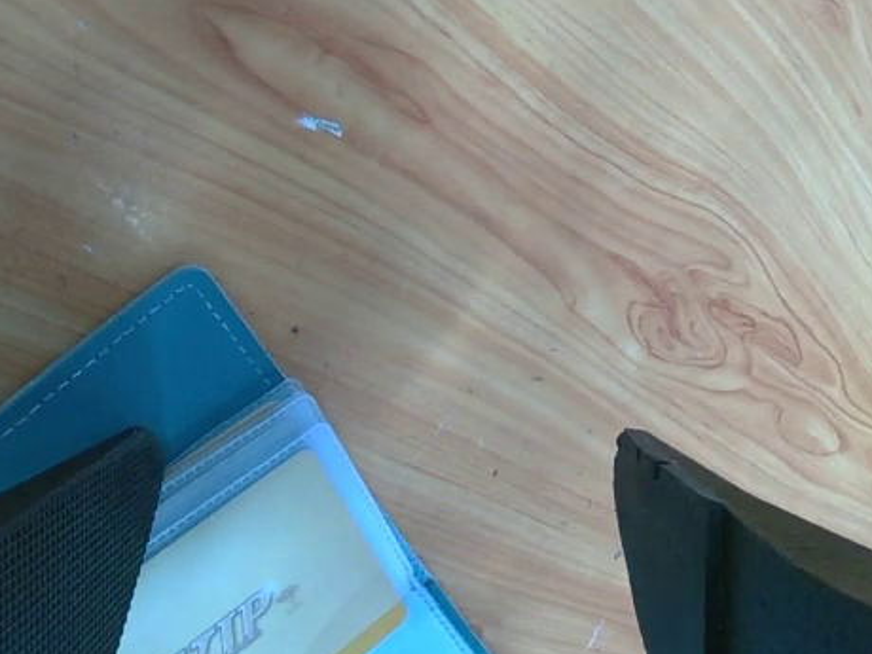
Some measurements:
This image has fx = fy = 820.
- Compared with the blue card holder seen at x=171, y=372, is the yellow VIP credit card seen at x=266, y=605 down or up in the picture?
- down
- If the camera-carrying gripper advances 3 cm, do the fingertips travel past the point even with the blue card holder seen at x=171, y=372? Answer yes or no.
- yes
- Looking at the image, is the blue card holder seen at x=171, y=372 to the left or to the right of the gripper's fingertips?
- left
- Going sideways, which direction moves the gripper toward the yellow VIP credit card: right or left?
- left
